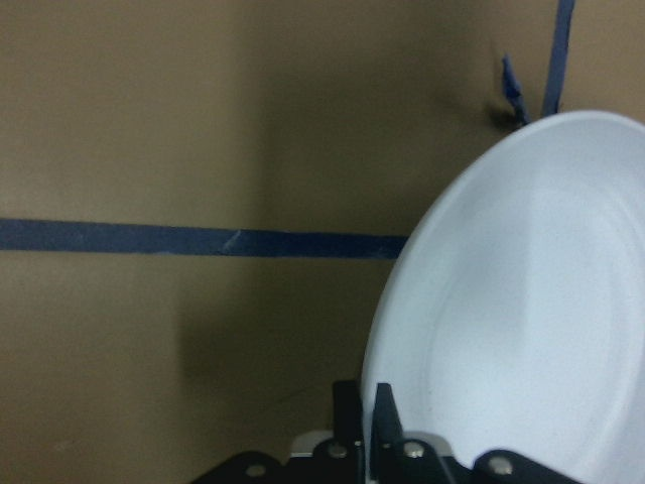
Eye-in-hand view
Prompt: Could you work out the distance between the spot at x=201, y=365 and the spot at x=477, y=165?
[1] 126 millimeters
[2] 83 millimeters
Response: [1] 126 millimeters

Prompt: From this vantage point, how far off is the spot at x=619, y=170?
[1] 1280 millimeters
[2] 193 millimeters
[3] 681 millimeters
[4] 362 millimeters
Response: [2] 193 millimeters

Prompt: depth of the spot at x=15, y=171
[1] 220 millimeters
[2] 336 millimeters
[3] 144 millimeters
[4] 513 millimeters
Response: [3] 144 millimeters

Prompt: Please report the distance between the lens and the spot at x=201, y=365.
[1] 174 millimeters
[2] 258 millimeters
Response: [1] 174 millimeters

